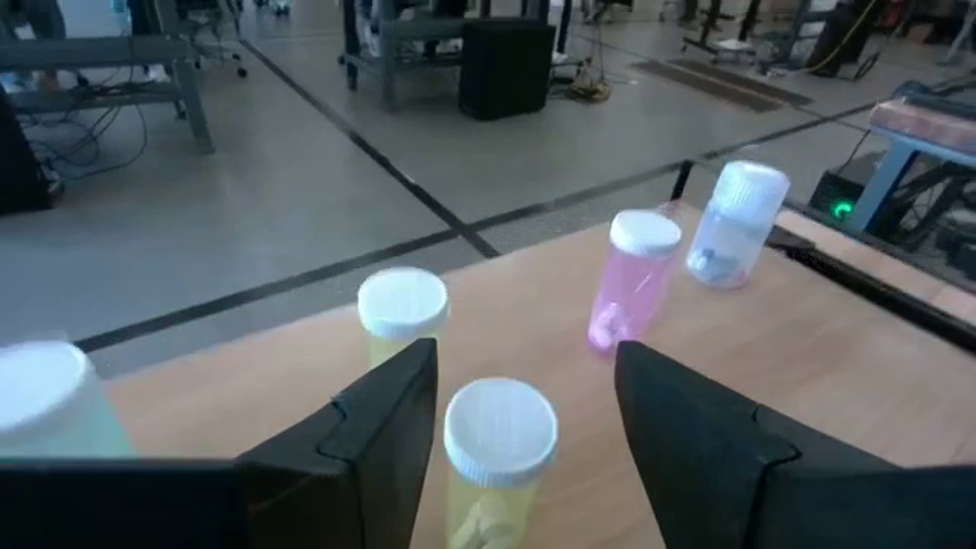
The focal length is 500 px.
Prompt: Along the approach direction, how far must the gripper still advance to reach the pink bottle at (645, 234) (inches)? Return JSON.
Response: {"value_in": 3.7}

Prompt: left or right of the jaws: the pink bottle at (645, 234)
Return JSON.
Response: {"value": "right"}

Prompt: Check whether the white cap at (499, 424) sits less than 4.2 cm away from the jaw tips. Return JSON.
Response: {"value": true}

